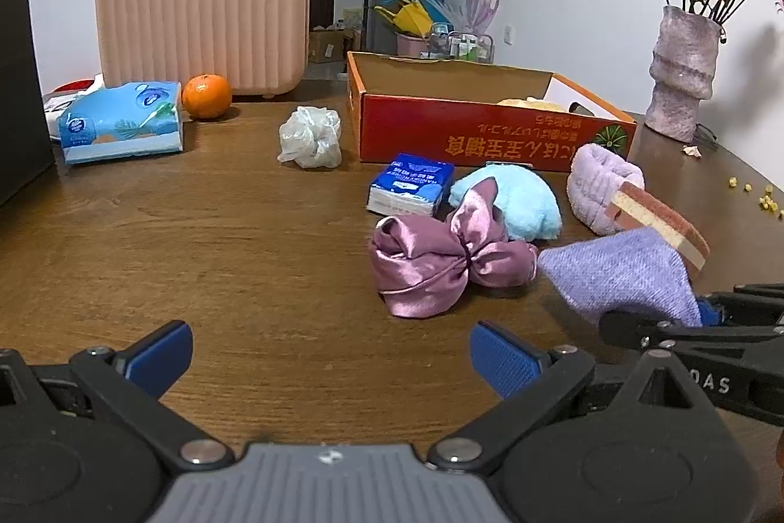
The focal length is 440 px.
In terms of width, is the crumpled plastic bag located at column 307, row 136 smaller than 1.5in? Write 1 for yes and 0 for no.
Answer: 0
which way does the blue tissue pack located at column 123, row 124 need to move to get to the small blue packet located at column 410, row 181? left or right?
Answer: right
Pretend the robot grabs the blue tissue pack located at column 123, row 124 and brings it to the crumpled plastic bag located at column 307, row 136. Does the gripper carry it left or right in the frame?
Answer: right
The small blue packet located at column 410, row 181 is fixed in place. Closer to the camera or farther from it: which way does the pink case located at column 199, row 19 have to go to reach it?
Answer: closer
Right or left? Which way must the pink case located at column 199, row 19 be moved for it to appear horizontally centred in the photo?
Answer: right
